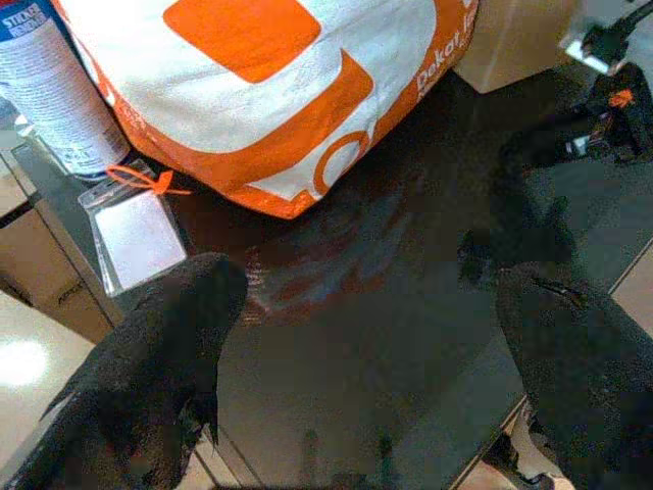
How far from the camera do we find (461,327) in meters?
0.288

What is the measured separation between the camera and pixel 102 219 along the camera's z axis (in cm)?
32.2

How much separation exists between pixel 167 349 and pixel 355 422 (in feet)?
0.729

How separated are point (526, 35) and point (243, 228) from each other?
301 mm

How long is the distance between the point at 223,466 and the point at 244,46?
24.2 cm

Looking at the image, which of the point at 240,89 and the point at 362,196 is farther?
the point at 362,196

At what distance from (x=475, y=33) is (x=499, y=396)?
0.309 metres

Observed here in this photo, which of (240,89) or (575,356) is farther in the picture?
(240,89)

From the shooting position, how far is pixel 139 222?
0.321 meters

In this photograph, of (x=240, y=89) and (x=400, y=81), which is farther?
(x=400, y=81)

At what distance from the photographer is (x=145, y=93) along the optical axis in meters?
0.223

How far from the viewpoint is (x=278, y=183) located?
0.965ft

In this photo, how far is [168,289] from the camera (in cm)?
7.6

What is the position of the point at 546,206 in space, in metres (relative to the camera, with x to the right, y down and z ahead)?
(0.175, -0.031, 0.333)

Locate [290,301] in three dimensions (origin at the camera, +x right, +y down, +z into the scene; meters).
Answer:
(-0.029, 0.042, 0.300)

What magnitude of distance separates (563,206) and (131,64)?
1.056 ft

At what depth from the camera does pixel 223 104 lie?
0.751ft

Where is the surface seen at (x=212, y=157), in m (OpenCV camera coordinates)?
(-0.075, -0.055, 0.261)

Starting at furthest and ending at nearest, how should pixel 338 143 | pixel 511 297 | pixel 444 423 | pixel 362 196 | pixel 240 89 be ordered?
pixel 362 196 → pixel 338 143 → pixel 444 423 → pixel 240 89 → pixel 511 297

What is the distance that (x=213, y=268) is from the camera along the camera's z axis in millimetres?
87

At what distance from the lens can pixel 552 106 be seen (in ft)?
1.257

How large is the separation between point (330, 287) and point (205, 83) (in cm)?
16.0

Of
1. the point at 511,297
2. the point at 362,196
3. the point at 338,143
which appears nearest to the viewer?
the point at 511,297
